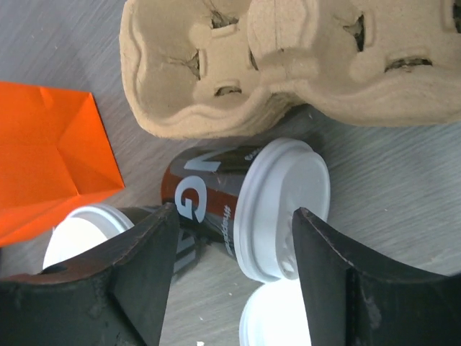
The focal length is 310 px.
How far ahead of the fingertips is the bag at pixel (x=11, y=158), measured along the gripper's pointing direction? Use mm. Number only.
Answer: 88
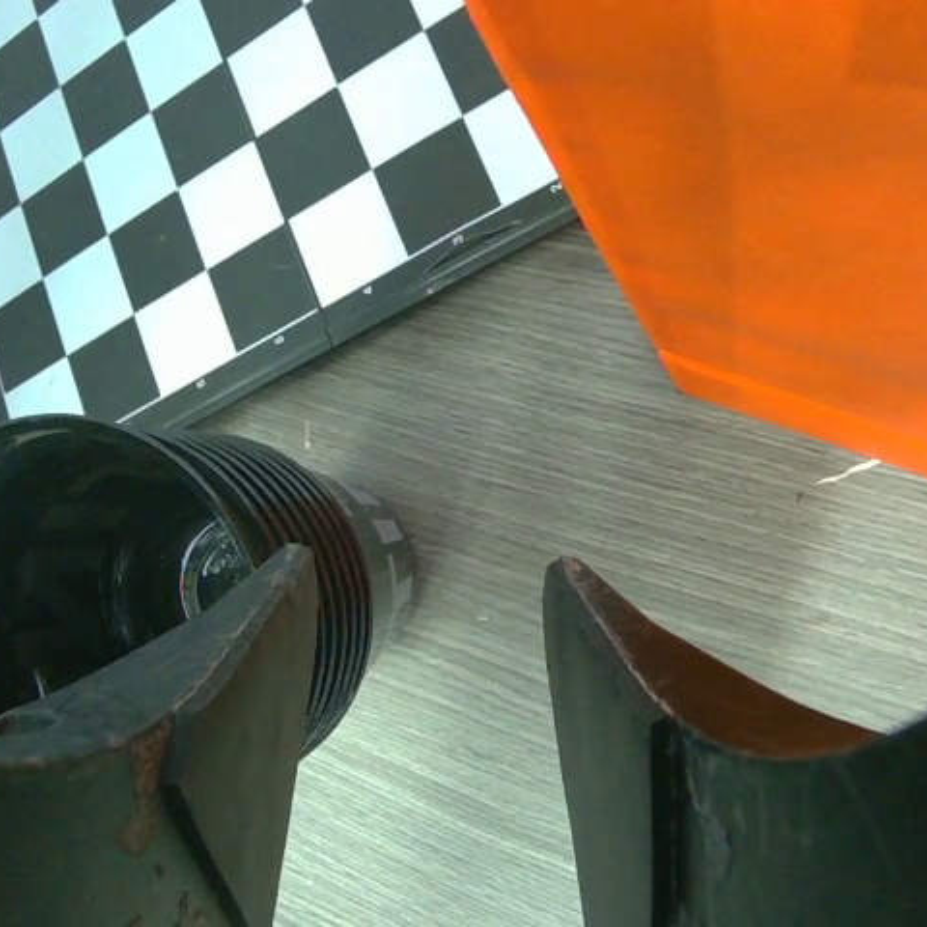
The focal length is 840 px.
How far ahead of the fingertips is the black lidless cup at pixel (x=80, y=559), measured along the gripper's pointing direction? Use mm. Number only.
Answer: 30
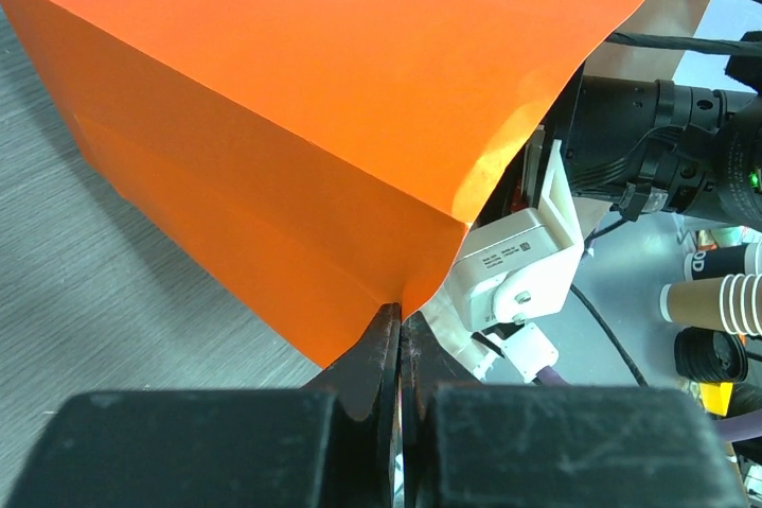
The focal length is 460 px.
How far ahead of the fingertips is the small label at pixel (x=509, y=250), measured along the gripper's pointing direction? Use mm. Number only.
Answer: 27
